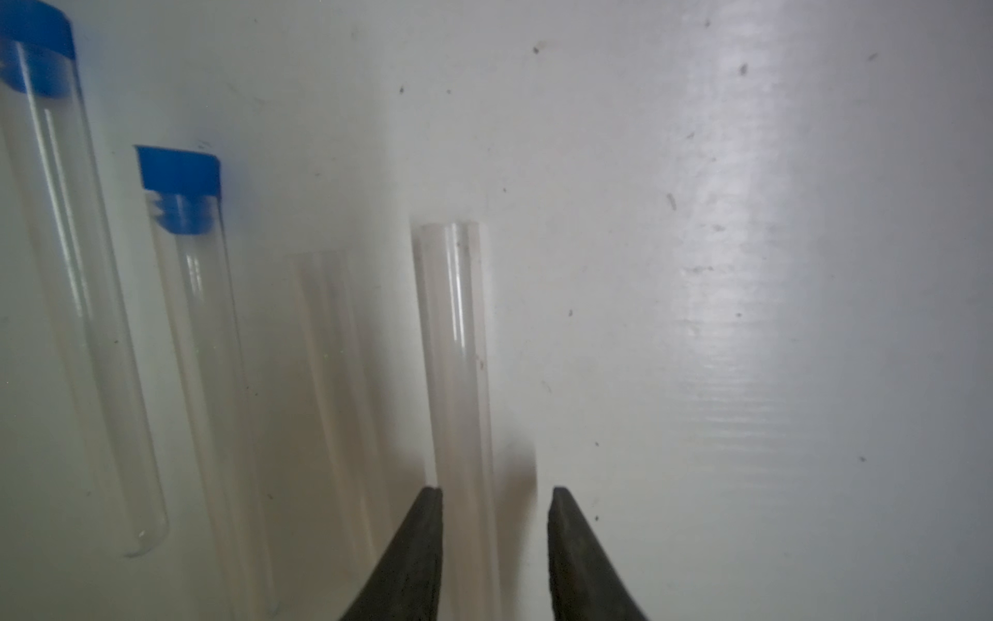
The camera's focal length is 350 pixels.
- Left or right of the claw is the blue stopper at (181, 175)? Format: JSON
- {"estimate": "left"}
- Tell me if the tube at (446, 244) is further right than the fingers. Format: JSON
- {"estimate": false}
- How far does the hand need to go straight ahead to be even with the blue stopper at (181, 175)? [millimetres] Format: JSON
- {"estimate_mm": 36}
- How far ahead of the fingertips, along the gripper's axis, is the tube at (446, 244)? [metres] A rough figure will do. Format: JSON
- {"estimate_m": 0.03}
